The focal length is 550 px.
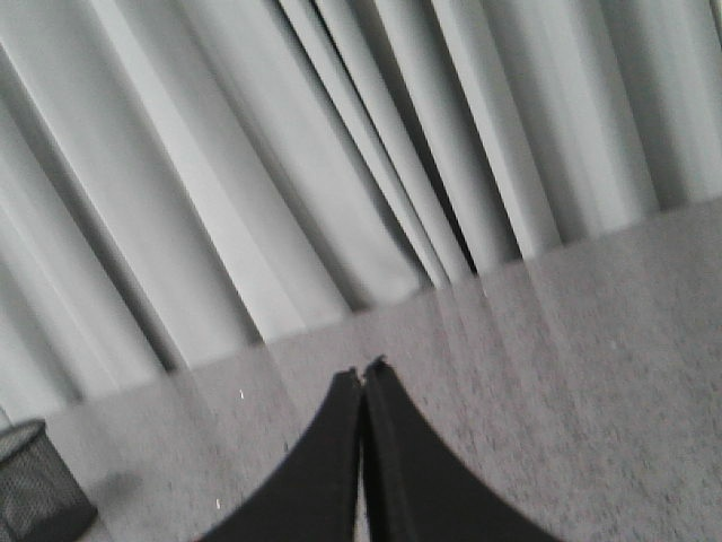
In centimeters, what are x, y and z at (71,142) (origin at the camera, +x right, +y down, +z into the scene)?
(-36.5, -14.4, 69.2)

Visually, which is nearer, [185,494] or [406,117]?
[185,494]

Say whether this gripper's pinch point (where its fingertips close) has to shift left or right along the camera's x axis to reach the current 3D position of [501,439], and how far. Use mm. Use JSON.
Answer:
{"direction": "right", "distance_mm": 91}

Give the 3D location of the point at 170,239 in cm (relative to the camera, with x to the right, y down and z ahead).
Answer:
(-25.8, -2.6, 73.4)

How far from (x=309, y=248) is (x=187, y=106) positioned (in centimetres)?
22.6

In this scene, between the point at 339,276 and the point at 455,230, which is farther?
the point at 339,276

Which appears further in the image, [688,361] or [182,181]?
[182,181]

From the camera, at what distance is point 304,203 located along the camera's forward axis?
0.73 meters

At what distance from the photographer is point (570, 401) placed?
1.254 feet

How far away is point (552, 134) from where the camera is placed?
0.65 metres

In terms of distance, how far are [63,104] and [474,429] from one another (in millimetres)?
620

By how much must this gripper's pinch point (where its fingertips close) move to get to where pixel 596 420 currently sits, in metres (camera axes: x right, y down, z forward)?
(0.146, 0.071, 0.238)

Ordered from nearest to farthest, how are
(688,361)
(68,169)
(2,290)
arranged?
(688,361), (68,169), (2,290)

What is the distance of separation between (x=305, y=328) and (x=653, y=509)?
20.02 inches

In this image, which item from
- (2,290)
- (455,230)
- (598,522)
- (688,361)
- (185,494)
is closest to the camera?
(598,522)

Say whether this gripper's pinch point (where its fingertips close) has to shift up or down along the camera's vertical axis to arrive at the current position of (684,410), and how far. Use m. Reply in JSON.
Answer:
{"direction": "down", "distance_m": 0.058}

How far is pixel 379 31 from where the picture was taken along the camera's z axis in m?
0.64

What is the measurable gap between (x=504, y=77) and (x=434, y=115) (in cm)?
9.0

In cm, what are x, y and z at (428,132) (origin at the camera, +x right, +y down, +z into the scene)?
(7.4, -14.9, 65.3)

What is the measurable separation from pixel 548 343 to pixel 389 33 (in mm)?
386

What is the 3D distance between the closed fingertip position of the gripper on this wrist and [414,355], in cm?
43.2

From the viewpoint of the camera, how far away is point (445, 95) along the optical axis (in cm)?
63.6

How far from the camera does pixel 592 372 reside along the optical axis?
1.327ft

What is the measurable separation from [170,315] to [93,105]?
0.29 meters

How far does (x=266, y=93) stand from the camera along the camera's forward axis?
0.69 m

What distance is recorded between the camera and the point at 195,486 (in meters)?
0.48

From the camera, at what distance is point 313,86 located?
657 millimetres
